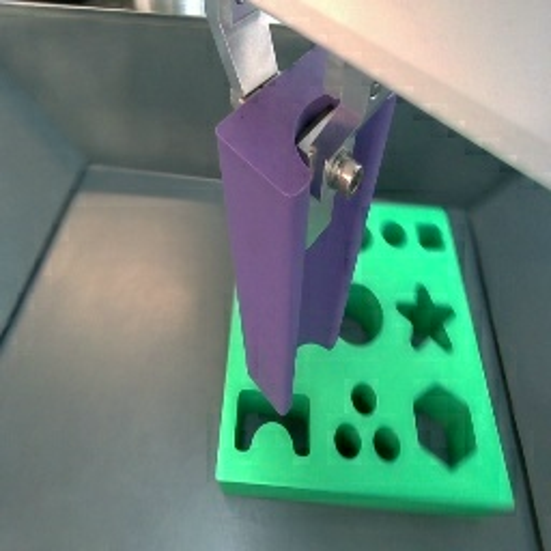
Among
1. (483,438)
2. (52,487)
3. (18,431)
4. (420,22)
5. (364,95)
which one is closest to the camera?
(420,22)

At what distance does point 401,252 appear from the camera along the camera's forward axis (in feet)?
1.165

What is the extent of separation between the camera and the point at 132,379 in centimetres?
34.4

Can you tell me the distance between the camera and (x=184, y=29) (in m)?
0.367

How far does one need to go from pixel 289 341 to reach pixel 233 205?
59 millimetres

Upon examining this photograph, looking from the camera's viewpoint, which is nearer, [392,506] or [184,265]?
[392,506]

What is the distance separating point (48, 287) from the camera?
389 mm

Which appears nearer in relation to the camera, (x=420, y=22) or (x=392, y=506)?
(x=420, y=22)

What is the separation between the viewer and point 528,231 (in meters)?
0.362

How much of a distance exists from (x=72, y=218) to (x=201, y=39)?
0.238 m

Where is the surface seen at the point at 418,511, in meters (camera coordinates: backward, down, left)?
(-0.286, 0.152, -0.128)

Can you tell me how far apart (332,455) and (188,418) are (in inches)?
5.63

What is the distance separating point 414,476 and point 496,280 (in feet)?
0.726

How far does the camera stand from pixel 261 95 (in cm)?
12.1

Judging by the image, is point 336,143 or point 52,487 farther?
point 52,487

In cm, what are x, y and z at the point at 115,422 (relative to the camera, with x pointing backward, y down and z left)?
(-32.4, 10.8, 15.0)

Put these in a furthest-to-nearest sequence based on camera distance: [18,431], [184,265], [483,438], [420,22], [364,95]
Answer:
[184,265] > [18,431] > [483,438] > [364,95] > [420,22]

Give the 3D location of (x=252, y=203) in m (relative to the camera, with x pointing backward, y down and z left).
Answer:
(-0.121, -0.019, 0.006)

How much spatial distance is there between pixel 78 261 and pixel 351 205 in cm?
36.8

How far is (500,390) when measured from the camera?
1.122ft

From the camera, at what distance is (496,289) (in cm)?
37.9

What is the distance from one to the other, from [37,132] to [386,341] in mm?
468

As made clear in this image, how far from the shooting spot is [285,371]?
0.601 feet
